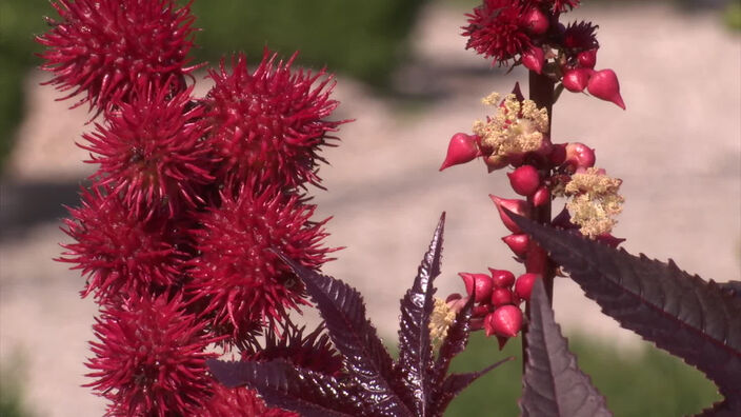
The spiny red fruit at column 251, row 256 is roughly three centimetres across.
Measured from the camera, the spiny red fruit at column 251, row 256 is thirty-four centimetres away.
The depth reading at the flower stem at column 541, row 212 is thirty-two centimetres.
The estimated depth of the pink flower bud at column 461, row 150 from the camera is thirty-three centimetres.
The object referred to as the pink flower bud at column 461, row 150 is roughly one centimetre long.
